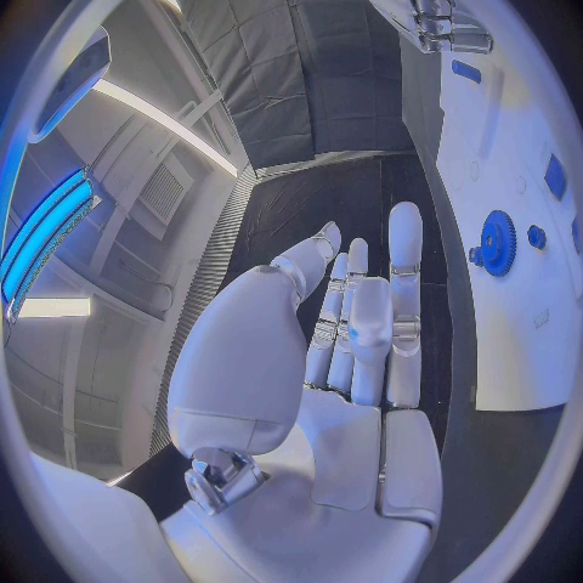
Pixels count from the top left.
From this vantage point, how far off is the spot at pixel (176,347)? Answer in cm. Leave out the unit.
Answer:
116.1
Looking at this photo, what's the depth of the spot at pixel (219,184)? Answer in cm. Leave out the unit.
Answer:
170.0
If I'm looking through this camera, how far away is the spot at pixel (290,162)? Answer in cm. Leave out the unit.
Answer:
118.7
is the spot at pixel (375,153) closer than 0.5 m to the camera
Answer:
nope
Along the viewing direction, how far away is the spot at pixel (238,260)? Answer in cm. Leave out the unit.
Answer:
111.4
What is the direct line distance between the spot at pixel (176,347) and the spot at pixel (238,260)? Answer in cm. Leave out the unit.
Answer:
82.8
